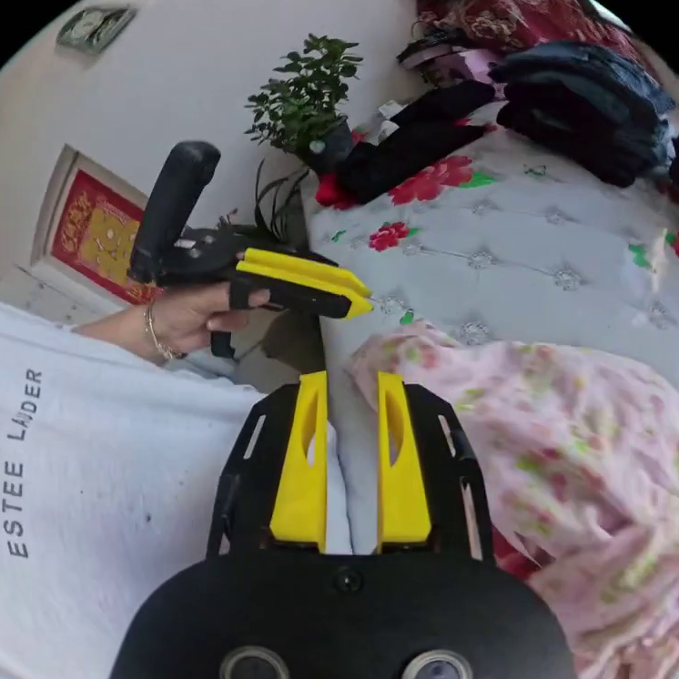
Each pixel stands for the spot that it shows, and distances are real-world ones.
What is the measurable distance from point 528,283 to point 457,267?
0.10 metres

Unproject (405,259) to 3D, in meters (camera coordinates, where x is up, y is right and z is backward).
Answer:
(0.128, 0.104, -0.397)

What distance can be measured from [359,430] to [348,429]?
1.8 centimetres

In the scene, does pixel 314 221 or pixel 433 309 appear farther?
pixel 314 221

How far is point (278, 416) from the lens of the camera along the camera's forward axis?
0.300 ft

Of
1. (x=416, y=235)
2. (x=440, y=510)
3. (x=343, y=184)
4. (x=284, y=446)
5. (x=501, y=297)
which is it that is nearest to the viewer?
(x=440, y=510)

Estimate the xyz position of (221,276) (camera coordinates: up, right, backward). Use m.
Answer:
(0.045, -0.080, -0.165)

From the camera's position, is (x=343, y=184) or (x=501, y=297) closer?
(x=501, y=297)

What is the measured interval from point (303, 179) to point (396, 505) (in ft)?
3.76

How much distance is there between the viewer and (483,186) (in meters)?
0.39

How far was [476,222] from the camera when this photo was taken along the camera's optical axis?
0.35 metres

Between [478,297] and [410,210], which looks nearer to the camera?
[478,297]

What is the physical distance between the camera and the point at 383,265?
41.8 centimetres

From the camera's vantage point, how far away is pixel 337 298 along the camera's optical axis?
0.18 meters

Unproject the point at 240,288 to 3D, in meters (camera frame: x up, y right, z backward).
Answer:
(0.036, -0.067, -0.169)

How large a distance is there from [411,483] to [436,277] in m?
0.33

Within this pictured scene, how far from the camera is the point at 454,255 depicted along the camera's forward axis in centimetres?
34.6

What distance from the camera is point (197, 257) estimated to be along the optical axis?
0.541 feet

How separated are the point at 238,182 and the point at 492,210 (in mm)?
1070

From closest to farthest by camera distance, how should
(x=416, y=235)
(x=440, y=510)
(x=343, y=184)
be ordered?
(x=440, y=510)
(x=416, y=235)
(x=343, y=184)

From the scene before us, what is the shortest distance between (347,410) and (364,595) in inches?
11.12

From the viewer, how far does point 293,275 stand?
0.18 metres

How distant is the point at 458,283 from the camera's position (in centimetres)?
31.8
